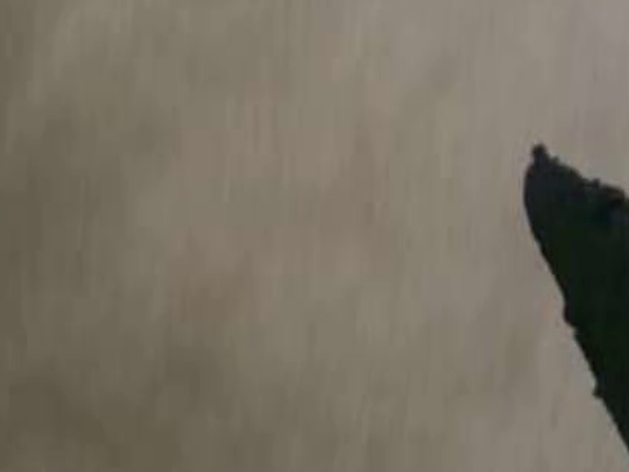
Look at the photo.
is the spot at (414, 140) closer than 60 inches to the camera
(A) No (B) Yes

(B) Yes

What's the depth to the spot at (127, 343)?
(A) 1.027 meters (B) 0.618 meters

(B) 0.618 meters

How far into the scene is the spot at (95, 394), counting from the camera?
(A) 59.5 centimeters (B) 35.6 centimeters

(A) 59.5 centimeters

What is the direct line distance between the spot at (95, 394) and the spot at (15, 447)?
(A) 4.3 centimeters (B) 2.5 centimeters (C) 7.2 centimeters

(C) 7.2 centimeters

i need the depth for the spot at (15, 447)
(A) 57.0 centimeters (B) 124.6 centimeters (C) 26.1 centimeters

(A) 57.0 centimeters

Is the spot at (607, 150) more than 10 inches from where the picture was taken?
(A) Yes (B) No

(A) Yes

